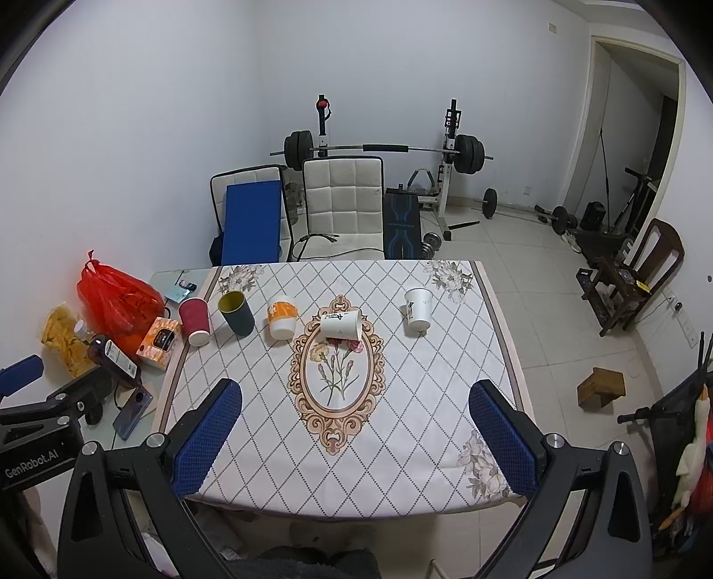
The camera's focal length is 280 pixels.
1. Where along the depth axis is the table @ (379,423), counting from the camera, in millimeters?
~526 mm
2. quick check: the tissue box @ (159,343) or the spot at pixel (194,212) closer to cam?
the tissue box @ (159,343)
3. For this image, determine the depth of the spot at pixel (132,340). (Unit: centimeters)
~58.7 cm
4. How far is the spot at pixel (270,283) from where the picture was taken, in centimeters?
~80.6 cm
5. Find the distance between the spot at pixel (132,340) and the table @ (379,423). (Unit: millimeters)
~701 mm
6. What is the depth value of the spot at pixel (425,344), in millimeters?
~652 mm
